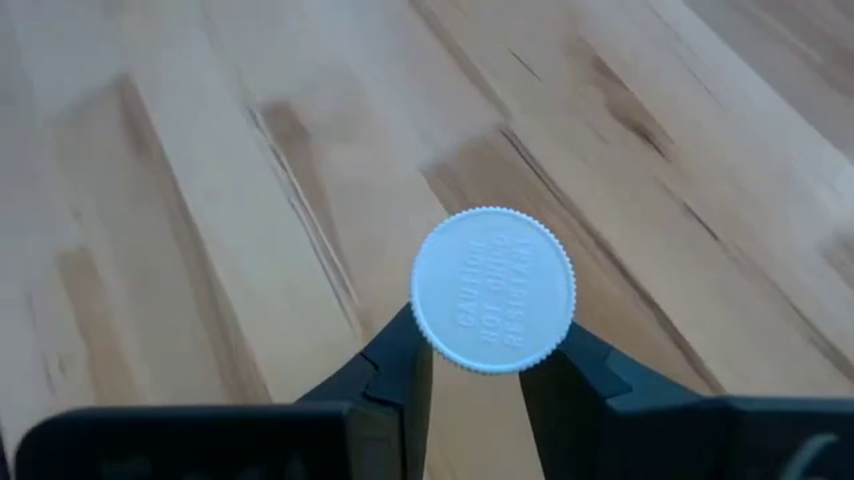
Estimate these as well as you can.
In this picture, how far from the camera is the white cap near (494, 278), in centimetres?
about 6.7 centimetres

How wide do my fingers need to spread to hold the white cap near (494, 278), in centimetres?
about 2.5 centimetres

